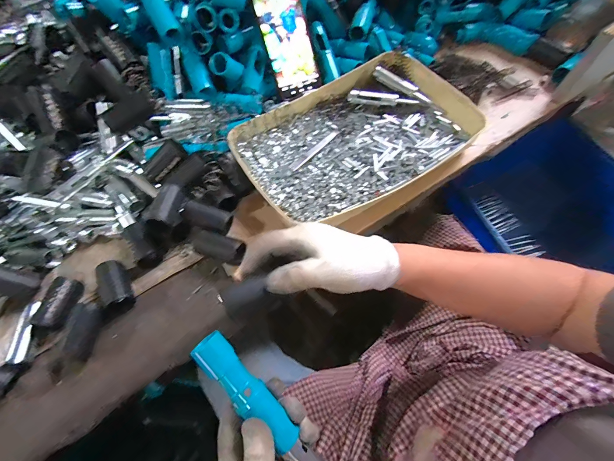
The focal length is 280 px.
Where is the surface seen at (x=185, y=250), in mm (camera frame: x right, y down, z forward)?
(-170, 29, 397)

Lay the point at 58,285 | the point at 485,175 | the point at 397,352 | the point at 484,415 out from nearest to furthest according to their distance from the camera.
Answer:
the point at 484,415, the point at 58,285, the point at 397,352, the point at 485,175

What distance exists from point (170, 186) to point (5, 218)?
0.775 feet

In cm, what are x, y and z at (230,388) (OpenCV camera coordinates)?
(-6.6, 13.8, 24.7)

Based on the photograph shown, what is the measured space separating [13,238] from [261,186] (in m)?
0.362

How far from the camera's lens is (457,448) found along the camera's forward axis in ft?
0.719

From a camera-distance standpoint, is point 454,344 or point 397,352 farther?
point 397,352

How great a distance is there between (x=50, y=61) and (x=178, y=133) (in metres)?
0.265

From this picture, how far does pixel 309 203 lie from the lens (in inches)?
14.26

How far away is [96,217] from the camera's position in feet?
1.355

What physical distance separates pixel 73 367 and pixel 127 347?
0.180 feet

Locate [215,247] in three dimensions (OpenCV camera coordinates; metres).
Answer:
(-0.118, 0.022, 0.365)

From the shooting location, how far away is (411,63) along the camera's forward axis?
468 mm

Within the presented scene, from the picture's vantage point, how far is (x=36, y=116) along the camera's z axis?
41.3cm

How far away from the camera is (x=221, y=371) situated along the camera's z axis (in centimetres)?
24.7

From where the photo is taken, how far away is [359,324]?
850 millimetres

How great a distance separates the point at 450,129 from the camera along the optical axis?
450 mm

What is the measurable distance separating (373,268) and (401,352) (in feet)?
1.062

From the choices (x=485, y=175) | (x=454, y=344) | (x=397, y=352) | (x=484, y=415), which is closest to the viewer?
(x=484, y=415)

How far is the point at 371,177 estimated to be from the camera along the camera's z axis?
37.0 centimetres

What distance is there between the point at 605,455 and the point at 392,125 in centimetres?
41.0

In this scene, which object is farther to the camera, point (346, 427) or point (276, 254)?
point (346, 427)

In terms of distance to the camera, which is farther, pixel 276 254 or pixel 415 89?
pixel 415 89
